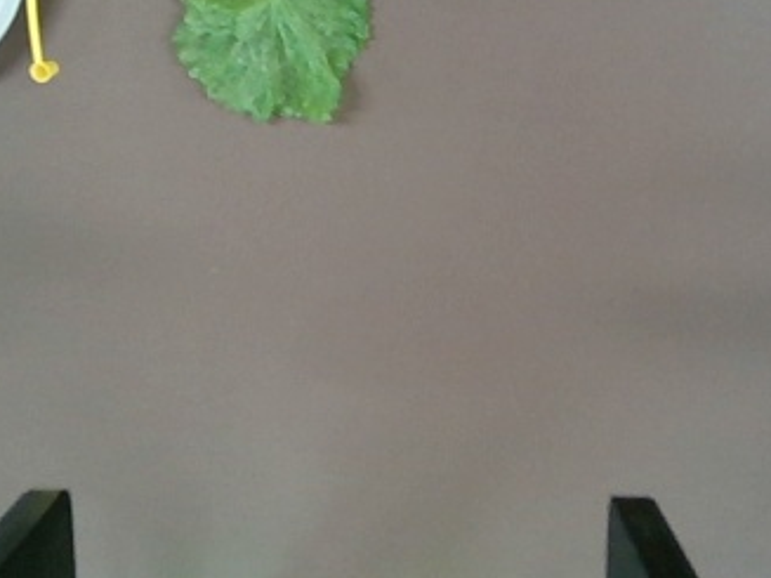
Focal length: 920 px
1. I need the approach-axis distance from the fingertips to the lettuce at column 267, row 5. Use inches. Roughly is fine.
Estimated 16 in.
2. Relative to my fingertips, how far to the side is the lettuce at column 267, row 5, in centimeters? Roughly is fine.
It comes to 7 cm to the left.
